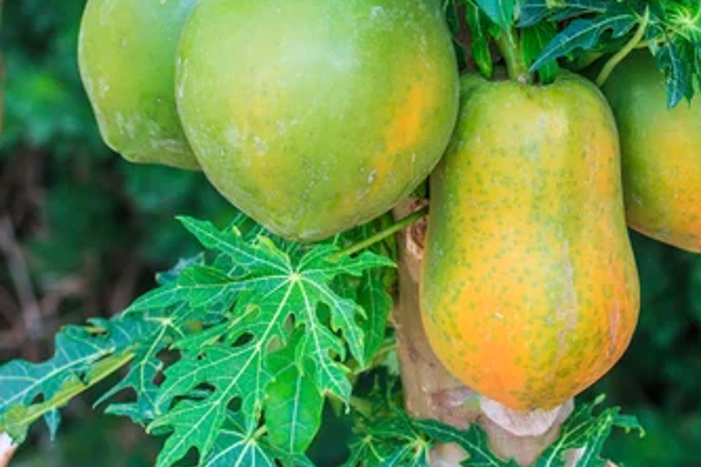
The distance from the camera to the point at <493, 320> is 104 cm.
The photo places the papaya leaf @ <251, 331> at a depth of 105 cm.
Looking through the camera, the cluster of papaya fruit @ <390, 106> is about 99 cm away.
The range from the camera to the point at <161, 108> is 107 cm.
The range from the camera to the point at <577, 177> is 106 cm.
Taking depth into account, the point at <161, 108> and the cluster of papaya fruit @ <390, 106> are 14 cm apart.
